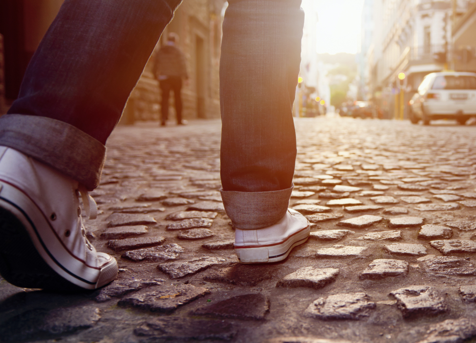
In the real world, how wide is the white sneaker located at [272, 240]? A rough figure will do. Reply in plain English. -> Probably around 0.1m.
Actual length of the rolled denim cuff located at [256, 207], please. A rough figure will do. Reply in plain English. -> Estimated 0.2m.
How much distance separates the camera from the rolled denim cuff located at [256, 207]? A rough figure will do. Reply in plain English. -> Roughly 2.0m from the viewpoint.
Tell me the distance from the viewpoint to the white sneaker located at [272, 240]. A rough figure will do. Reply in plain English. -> It's 2.1m away.
